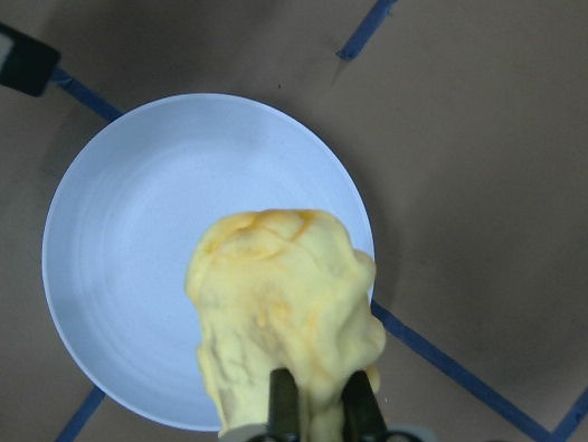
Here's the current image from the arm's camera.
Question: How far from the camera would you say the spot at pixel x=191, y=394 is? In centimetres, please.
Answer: 32.0 centimetres

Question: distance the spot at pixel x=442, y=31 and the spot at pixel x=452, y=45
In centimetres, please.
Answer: 1.0 centimetres

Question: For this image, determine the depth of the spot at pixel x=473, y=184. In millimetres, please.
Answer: 319 millimetres

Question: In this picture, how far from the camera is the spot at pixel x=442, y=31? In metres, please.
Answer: 0.316 metres

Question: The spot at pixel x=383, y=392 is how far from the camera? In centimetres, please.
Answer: 32.7 centimetres

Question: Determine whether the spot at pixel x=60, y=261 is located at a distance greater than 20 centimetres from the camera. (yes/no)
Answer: yes

